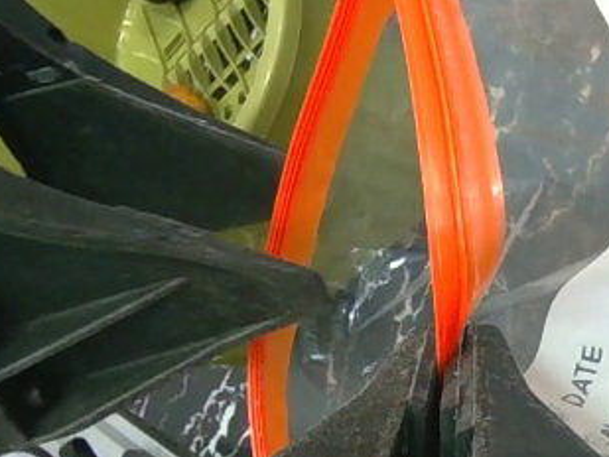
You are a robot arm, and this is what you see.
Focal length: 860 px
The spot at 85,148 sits 248 millimetres from the camera.
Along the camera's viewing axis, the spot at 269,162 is 249 millimetres out.
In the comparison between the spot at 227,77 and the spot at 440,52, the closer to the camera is the spot at 440,52.
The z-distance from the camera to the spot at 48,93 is 239 millimetres.
